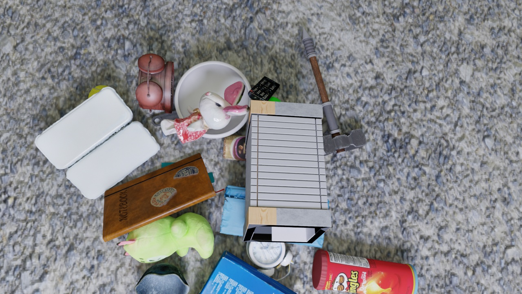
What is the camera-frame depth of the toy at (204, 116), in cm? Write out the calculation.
Opposite edges: (160, 125), (244, 88)
Actual span across the view ≈ 19.3 cm
Span in pixels = √((244 − 160)² + (125 − 88)²) = 92 px
Focal length ≈ 370 px
Distance from the camera = focal length × actual span / span in pixels = 370 × 19.3 / 92 = 77.6 cm
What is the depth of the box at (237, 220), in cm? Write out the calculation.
Opposite edges: (221, 219), (324, 234)
Actual span across the view ≈ 23.3 cm
Span in pixels = √((324 − 221)² + (234 − 219)²) = 104 px
Distance from the camera = focal length × actual span / span in pixels = 370 × 23.3 / 104 = 82.9 cm
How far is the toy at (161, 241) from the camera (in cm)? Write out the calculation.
Opposite edges: (118, 244), (213, 235)
Actual span across the view ≈ 20.4 cm
Span in pixels = √((213 − 118)² + (244 − 235)²) = 95 px
Distance from the camera = focal length × actual span / span in pixels = 370 × 20.4 / 95 = 79.5 cm
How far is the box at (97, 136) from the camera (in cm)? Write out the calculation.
Opposite edges: (56, 168), (131, 110)
Actual span across the view ≈ 21.2 cm
Span in pixels = √((131 − 56)² + (168 − 110)²) = 95 px
Distance from the camera = focal length × actual span / span in pixels = 370 × 21.2 / 95 = 82.6 cm
